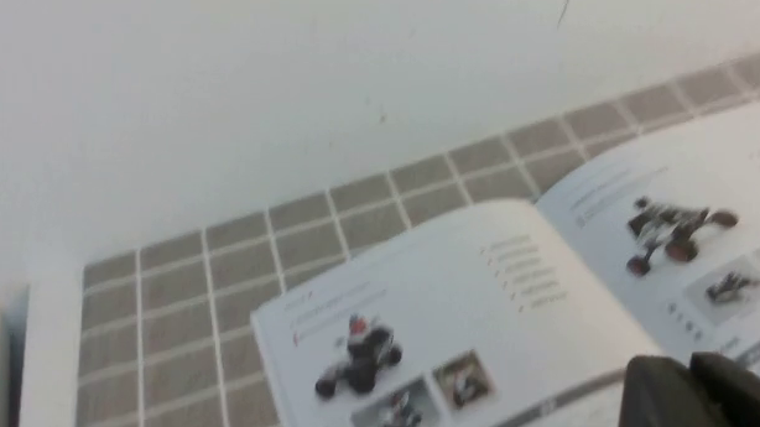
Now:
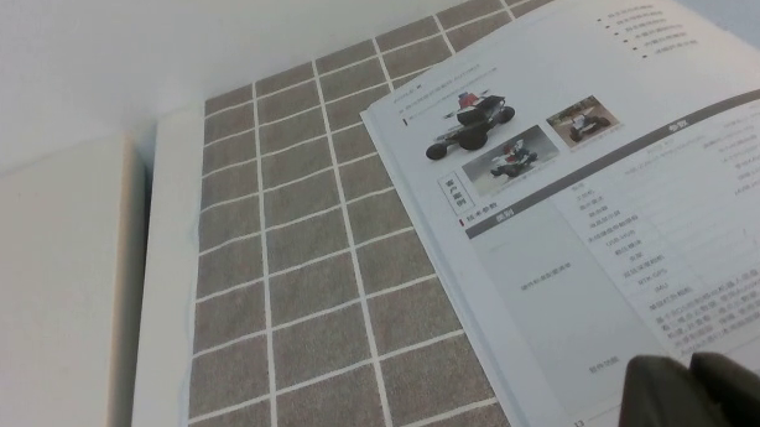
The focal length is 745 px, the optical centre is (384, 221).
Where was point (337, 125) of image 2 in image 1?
[225, 327]
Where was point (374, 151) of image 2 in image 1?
[262, 372]
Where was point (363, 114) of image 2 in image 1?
[252, 317]
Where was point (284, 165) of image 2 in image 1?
[168, 377]
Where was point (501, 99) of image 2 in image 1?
[390, 333]
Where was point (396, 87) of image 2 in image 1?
[288, 287]
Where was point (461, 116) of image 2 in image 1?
[350, 348]
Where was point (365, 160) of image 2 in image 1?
[253, 385]
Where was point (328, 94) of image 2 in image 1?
[217, 281]
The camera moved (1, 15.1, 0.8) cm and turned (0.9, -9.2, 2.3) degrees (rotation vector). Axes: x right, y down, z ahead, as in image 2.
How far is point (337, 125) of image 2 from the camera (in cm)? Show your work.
Same point in image 1: (225, 327)
Lens distortion: small
Corrected for the turn = (225, 327) rotated by (-0.9, 9.2, -2.3) degrees = (351, 341)
Disparity in y = 341 - 125 = 216 px
Pixels from centre = 341 - 221 = 120 px
Depth = (focal length × move down - pixels from centre × move ahead) / disparity = (745 × 15.1 - 120 × 0.8) / 216 = (11249.5 - 96) / 216 = 11153.5 / 216 = 51.6 cm
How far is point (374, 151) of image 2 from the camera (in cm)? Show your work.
Same point in image 1: (262, 372)
Lens distortion: small
Corrected for the turn = (262, 372) rotated by (-0.9, 9.2, -2.3) degrees = (389, 385)
Disparity in y = 385 - 151 = 234 px
Pixels from centre = 385 - 221 = 164 px
Depth = (focal length × move down - pixels from centre × move ahead) / disparity = (745 × 15.1 - 164 × 0.8) / 234 = (11249.5 - 131.2) / 234 = 11118.3 / 234 = 47.5 cm
